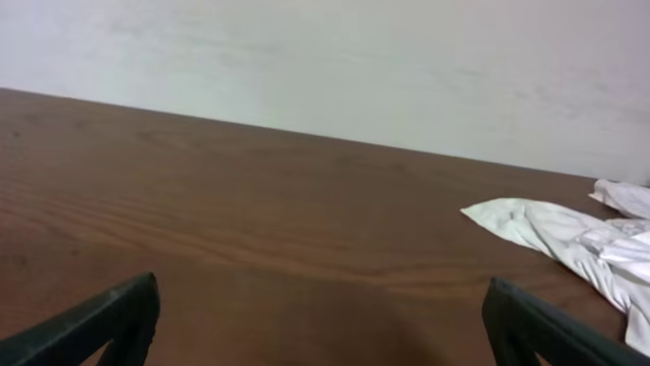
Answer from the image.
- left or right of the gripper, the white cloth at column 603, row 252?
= right
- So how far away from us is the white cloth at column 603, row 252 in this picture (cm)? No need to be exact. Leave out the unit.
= 37
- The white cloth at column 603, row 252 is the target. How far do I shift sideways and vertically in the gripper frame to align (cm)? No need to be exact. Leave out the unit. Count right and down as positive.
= (32, 15)
